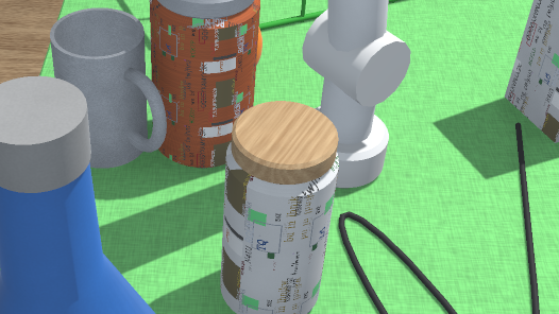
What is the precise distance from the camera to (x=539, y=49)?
0.706 m

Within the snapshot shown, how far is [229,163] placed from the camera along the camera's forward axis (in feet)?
1.612

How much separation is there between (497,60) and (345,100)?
24.5 centimetres

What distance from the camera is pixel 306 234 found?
501 mm

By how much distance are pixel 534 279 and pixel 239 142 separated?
0.246 meters

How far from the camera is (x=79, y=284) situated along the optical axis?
0.258m

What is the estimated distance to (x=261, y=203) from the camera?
1.578ft

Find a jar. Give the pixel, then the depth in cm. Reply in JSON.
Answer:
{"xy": [277, 210], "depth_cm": 48.2}

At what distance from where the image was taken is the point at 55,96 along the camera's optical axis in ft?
0.766

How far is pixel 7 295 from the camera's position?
26.2 cm

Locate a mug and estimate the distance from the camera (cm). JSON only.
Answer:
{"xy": [109, 82], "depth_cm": 60.4}

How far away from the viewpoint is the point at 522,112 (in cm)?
74.5

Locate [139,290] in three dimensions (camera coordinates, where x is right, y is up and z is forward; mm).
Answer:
(-92, -88, 569)

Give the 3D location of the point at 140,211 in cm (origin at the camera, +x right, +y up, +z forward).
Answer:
(-10.0, -4.0, 62.3)
